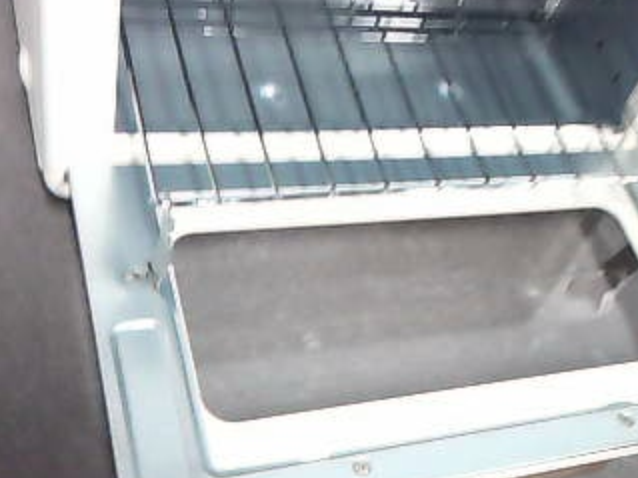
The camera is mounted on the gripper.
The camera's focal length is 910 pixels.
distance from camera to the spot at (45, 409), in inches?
about 14.5 inches

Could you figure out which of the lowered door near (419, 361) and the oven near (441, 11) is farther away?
the oven

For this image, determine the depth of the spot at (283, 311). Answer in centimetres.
about 42.1 centimetres

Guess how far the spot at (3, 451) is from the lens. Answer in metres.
about 0.354 metres

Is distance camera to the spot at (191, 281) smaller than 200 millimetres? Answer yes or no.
no

